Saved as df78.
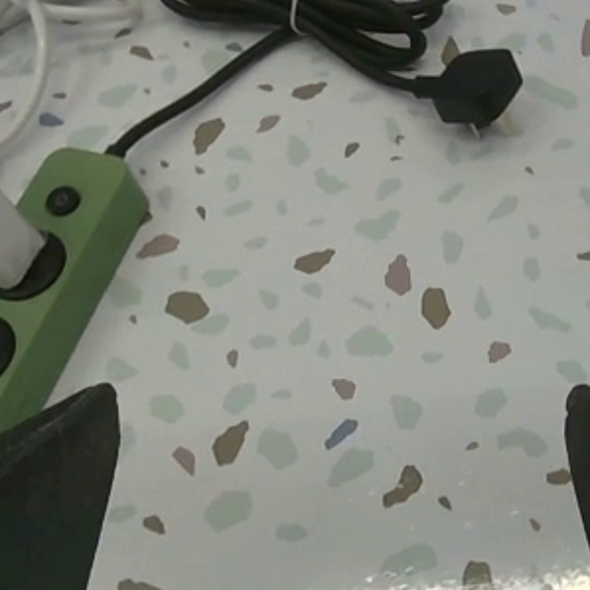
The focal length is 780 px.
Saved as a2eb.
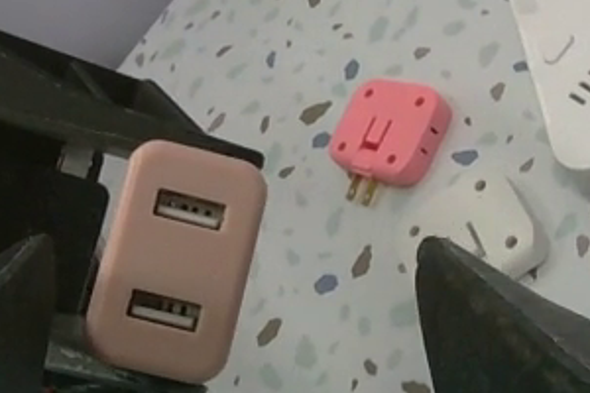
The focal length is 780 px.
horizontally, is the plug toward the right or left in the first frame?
right
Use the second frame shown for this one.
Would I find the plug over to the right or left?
left
